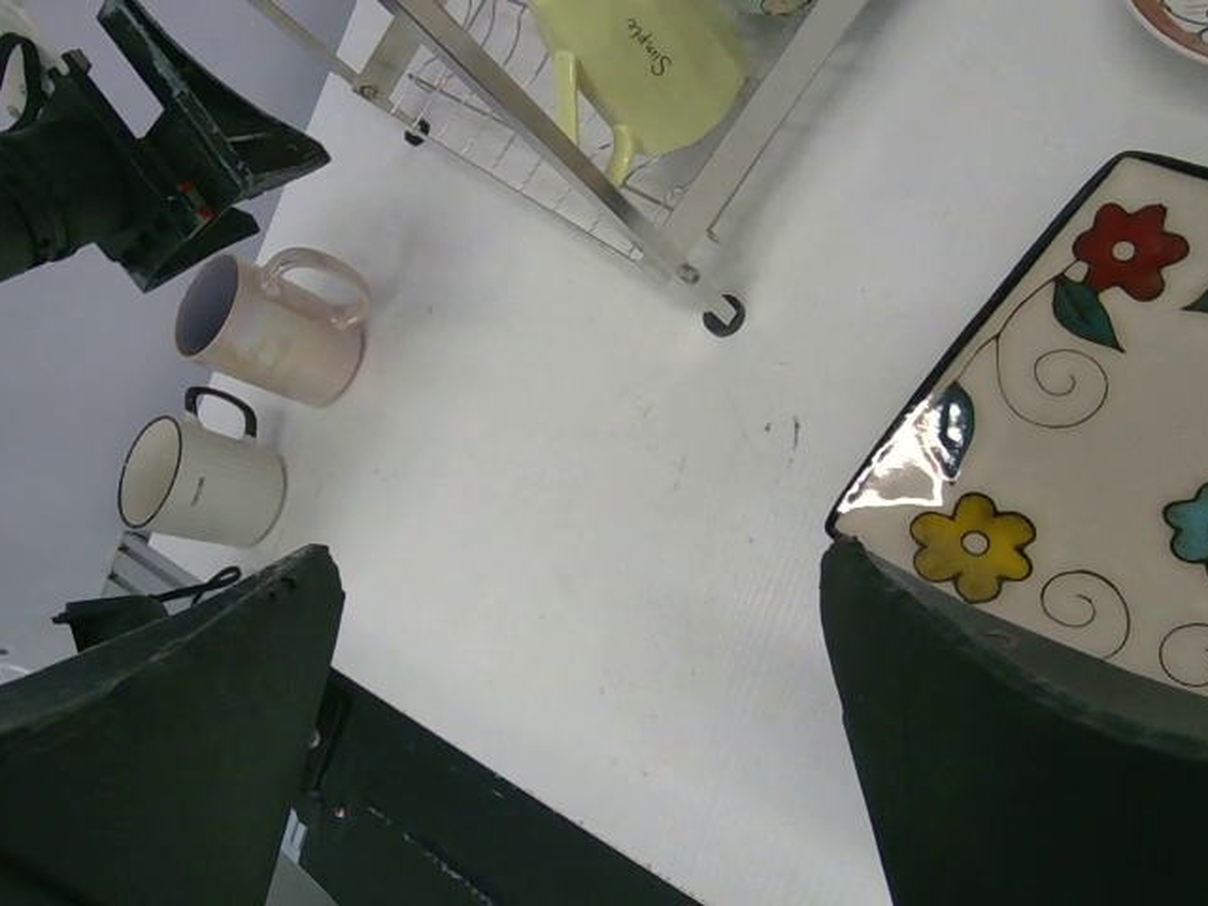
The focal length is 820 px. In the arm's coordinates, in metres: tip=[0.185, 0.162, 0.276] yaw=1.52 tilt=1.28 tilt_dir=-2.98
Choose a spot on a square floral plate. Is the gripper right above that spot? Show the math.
Square floral plate: at (1180, 435)
Going straight down, the gripper lands at: (933, 663)
Error right in the picture ≈ 0.105 m
Error up in the picture ≈ 0.080 m
Picture right, in the arm's axes = (cos(yaw), sin(yaw)) = (cos(1.52), sin(1.52)) = (0.051, 0.999)
Picture up, in the arm's axes = (-sin(yaw), cos(yaw)) = (-0.999, 0.051)
Move = error right * picture right + error up * picture up = 0.105 * (0.051, 0.999) + 0.080 * (-0.999, 0.051) = (-0.075, 0.109) m
Target = tip + move = (0.185, 0.162) + (-0.075, 0.109) = (0.110, 0.271) m
Length of the move = sqrt((-0.075)^2 + 0.109^2) = 0.132 m
Lined up (within 0.02 m)? 0.132 >= 0.02, so no
